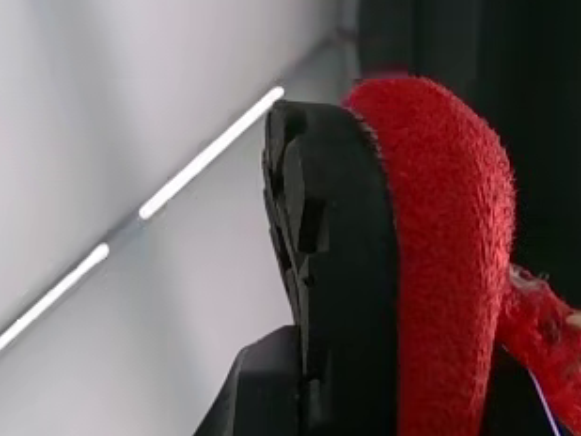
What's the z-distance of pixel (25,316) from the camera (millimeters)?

1209

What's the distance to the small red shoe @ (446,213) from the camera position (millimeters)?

71

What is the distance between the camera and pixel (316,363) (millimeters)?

69

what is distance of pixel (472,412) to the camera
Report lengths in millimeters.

67

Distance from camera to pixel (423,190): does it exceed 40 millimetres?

yes

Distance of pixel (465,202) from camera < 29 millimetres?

no

